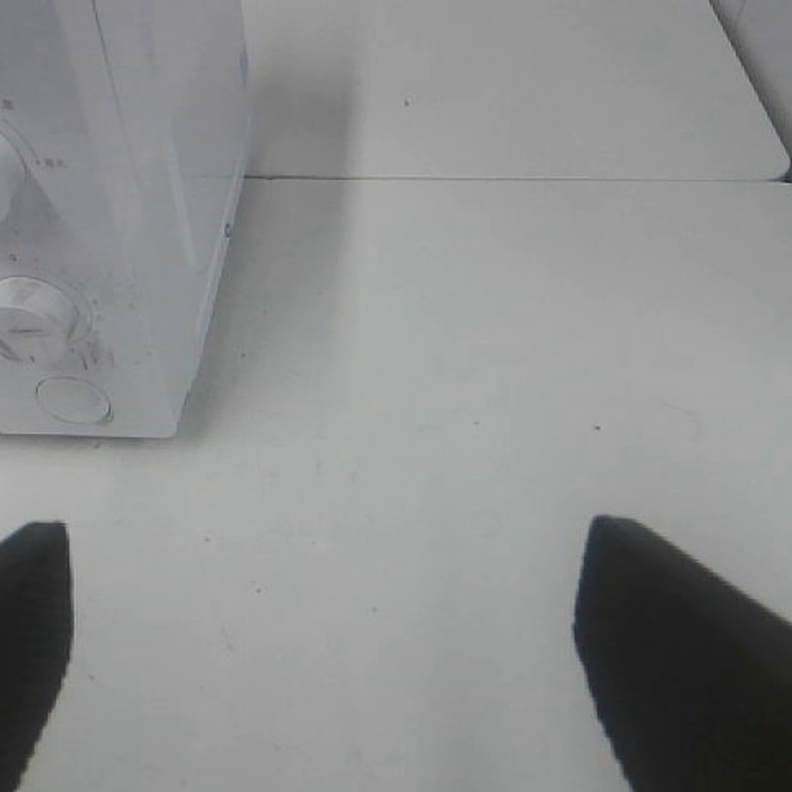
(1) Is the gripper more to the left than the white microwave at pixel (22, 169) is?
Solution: no
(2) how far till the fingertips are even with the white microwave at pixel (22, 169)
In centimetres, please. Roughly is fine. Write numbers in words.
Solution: twenty-one centimetres
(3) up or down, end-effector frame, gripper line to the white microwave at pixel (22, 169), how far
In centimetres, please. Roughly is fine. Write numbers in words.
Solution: up three centimetres
